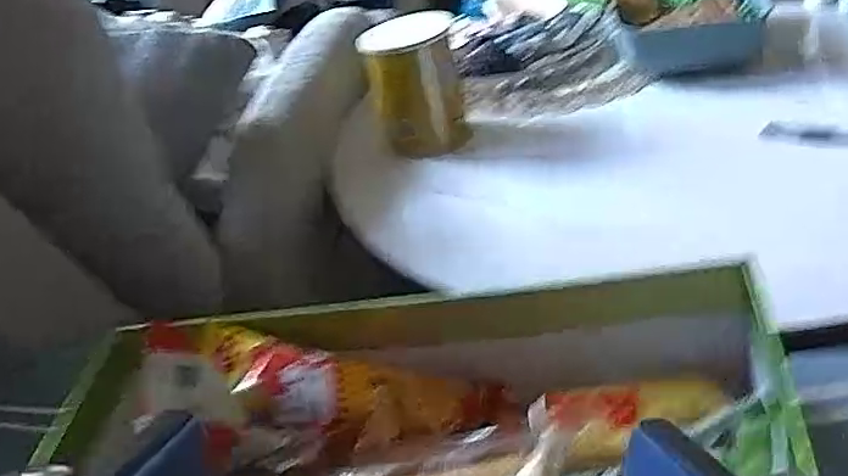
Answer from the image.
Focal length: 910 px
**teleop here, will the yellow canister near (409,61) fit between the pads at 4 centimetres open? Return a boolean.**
false

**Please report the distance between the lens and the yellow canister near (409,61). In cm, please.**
approx. 74.3 centimetres

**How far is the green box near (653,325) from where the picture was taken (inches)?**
approx. 12.7 inches

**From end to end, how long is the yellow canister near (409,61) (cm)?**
approx. 12.2 centimetres

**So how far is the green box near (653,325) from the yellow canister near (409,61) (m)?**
approx. 0.462 metres

